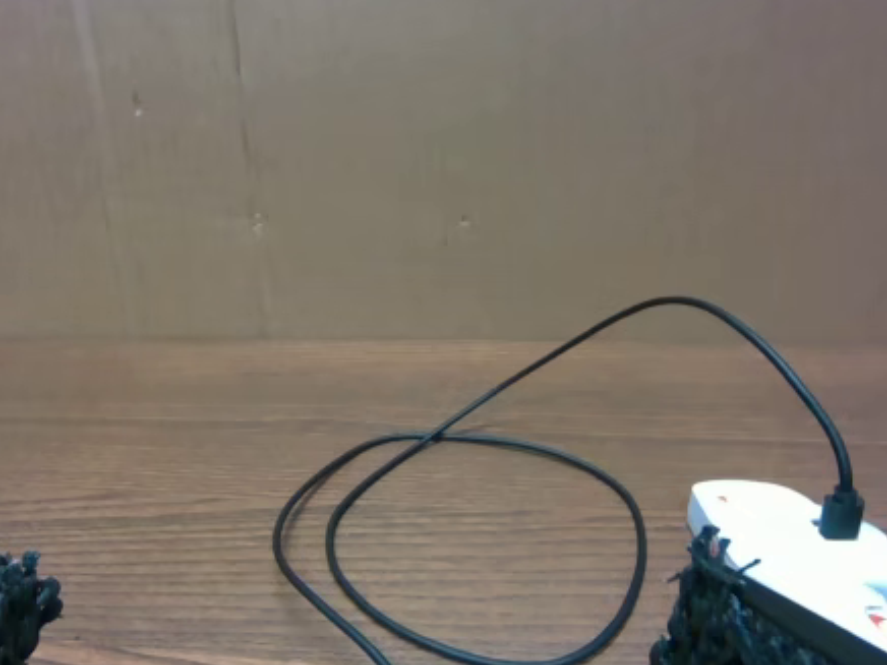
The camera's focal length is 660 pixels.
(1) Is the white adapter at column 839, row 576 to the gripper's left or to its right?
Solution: right
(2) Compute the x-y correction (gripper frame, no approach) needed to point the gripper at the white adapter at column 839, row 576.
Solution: right: 7.5 in; down: 4.8 in
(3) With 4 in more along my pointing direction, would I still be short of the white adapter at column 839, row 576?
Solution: yes
